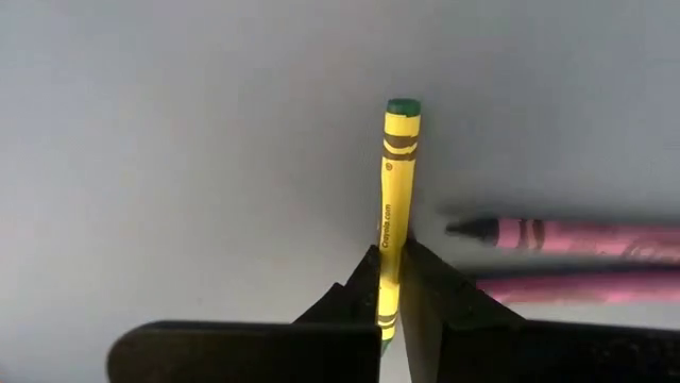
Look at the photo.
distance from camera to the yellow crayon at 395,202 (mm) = 97
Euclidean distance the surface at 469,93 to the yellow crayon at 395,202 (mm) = 34
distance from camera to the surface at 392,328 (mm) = 89
